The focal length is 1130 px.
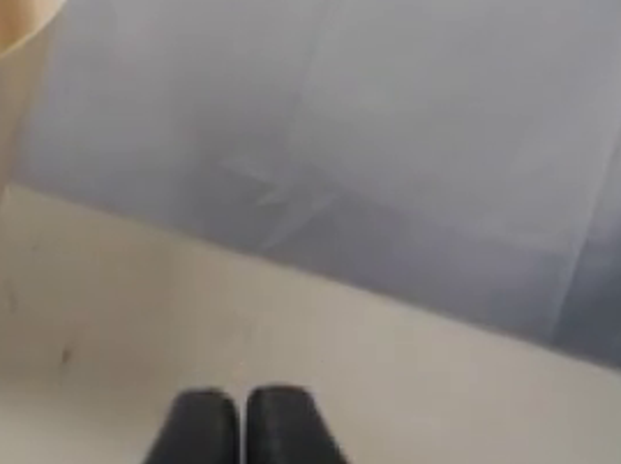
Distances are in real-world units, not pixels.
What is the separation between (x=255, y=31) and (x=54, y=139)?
6.99 inches

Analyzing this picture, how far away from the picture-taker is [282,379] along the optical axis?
1.934ft

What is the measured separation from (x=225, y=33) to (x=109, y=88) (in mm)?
98

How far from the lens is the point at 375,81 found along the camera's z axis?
0.801 meters

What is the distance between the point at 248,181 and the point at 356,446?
1.064ft

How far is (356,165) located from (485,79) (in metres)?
0.110

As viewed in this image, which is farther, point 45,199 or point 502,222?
point 502,222

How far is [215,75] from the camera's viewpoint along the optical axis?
811 mm

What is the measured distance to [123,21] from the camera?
2.638ft

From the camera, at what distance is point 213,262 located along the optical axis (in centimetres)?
69.0

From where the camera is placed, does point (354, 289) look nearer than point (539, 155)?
Yes

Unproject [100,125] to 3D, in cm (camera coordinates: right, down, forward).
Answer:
(-15.7, -7.9, 83.7)

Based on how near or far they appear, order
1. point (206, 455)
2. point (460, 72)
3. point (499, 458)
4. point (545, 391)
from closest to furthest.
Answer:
point (206, 455), point (499, 458), point (545, 391), point (460, 72)

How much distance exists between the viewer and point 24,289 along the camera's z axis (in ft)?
1.945

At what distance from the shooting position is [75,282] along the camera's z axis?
0.615m

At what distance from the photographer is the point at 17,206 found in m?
0.676

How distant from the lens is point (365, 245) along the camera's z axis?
2.780 feet

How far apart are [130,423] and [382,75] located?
14.57 inches

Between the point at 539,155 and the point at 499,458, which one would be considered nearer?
the point at 499,458

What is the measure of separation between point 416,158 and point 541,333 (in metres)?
0.163

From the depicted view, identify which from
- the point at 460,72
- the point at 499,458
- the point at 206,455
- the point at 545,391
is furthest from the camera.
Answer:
the point at 460,72

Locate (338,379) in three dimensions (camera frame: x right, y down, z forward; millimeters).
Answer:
(14, 78, 607)

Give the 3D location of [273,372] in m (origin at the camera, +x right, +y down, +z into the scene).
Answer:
(-0.019, 0.073, 0.595)
